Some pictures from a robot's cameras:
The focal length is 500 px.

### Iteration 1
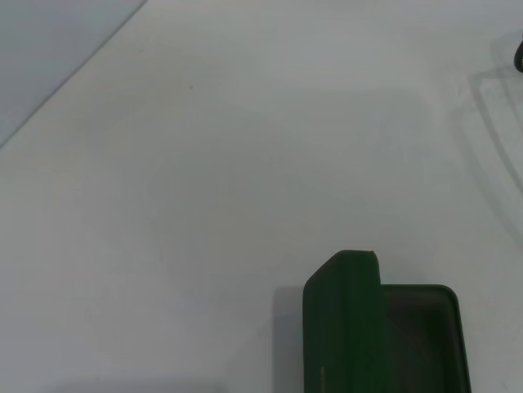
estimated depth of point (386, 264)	11.2 in
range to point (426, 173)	12.1 in

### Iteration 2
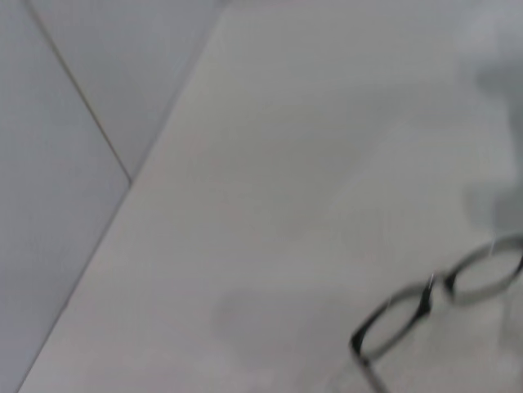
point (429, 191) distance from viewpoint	17.7 in
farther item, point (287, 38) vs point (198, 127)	point (287, 38)
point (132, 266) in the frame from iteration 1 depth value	11.7 in
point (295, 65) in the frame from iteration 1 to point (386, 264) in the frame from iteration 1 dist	6.0 in

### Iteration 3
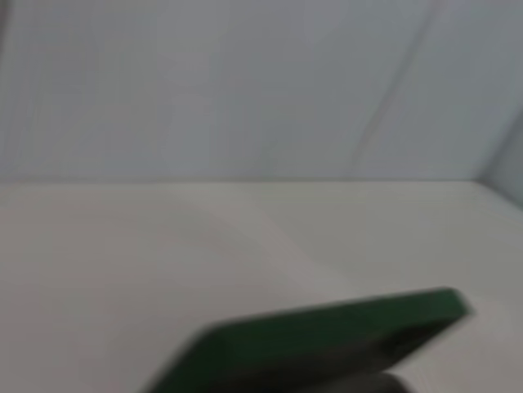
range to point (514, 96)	28.8 in
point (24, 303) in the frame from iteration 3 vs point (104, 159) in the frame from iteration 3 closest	point (24, 303) in the frame from iteration 3
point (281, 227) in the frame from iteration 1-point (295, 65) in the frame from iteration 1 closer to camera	point (281, 227) in the frame from iteration 1
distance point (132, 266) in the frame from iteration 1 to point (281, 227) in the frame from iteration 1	3.6 in
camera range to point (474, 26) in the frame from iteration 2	23.8 in
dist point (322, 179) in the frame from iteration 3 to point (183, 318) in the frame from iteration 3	12.3 in
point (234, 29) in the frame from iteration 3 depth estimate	14.7 in
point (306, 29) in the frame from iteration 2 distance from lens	26.7 in
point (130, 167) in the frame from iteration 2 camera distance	20.7 in
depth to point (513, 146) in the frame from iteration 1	12.2 in
